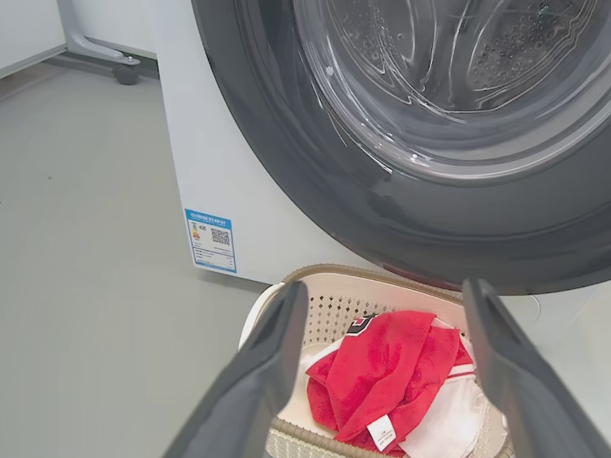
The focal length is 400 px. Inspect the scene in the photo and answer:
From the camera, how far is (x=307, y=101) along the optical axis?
0.404 m

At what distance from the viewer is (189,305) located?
0.608 m

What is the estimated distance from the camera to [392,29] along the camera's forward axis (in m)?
0.375

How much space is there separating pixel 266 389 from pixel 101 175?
33.79 inches

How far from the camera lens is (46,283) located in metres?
0.630

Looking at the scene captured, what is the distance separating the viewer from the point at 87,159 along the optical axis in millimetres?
880

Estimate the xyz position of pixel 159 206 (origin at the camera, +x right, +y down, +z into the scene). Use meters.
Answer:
(-0.259, -0.039, 0.777)

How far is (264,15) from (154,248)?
0.447 meters

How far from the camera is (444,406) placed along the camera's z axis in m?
0.415

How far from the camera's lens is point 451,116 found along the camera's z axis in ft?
1.308

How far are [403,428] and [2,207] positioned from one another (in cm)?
74.0

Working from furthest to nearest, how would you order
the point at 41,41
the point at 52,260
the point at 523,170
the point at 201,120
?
the point at 41,41, the point at 52,260, the point at 201,120, the point at 523,170

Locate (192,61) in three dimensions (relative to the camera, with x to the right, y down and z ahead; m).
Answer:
(-0.113, -0.170, 0.424)

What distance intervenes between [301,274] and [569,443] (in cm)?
42.5

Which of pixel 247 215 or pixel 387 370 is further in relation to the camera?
pixel 247 215

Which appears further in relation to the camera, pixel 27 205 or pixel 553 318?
pixel 27 205

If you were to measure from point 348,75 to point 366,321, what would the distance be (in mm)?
284

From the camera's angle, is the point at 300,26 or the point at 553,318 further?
the point at 553,318

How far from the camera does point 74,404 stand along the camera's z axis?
496mm

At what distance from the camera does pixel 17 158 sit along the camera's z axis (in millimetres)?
864

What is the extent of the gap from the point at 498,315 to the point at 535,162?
336mm

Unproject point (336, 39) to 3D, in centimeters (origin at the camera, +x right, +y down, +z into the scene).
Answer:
(3.1, -18.6, 38.6)

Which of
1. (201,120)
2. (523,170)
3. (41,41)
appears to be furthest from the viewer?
(41,41)
